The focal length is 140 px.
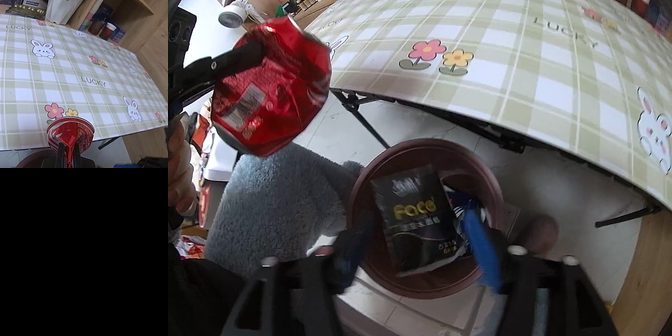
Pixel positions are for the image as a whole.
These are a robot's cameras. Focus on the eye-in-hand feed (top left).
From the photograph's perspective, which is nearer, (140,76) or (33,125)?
(33,125)

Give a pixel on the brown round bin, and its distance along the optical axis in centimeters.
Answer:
[32,162], 32.4 centimeters

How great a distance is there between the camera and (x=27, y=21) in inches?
20.01

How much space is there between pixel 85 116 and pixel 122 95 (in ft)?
0.686

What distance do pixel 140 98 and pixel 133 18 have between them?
684 mm

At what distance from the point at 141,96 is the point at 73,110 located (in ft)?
1.195

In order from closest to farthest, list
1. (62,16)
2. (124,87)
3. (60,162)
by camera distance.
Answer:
(60,162)
(124,87)
(62,16)

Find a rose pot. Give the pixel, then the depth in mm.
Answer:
(64,5), 614 mm

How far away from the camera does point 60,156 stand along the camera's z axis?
0.284 feet

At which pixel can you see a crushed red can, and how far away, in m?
(70, 137), 0.115 m

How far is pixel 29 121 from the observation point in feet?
0.754

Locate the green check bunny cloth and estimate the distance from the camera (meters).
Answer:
[14, 69], 0.298 meters

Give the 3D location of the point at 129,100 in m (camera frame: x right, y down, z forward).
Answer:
(0.158, 0.053, 0.467)

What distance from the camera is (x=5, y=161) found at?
51.7 centimetres

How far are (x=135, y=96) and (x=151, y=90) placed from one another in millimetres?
239

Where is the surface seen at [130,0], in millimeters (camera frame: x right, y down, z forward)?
(377, -676, 929)

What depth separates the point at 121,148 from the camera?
96.1cm

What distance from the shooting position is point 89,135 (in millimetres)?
127

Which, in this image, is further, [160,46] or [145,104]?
[160,46]

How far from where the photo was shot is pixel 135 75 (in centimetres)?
67.1

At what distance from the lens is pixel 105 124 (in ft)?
1.071
